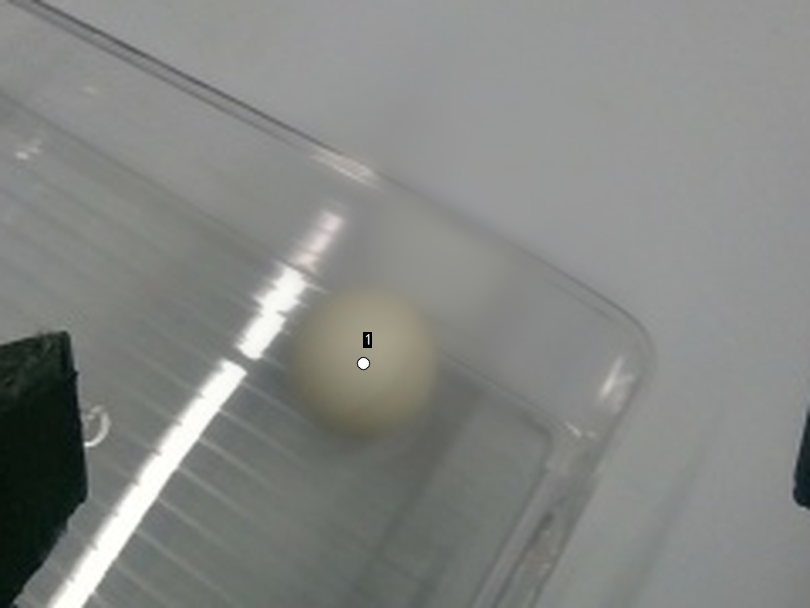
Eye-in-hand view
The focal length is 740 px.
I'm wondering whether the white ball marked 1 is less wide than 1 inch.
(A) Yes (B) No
(B)
